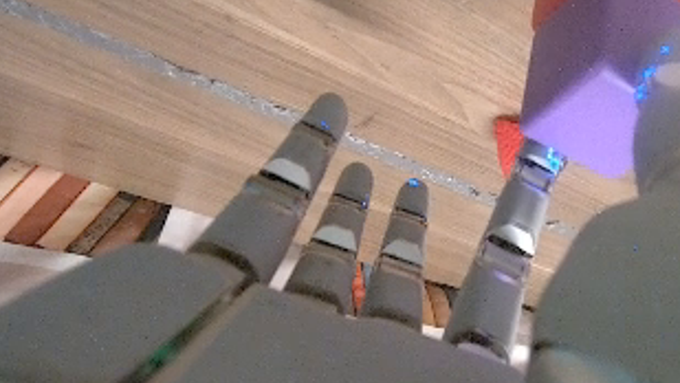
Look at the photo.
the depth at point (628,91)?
Its depth is about 4.4in.

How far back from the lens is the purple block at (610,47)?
It's roughly 4.4in from the lens.

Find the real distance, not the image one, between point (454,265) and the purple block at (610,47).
Around 18.3in.

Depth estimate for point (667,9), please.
That's 4.6in.

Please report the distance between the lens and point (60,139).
Somewhere near 18.7in.

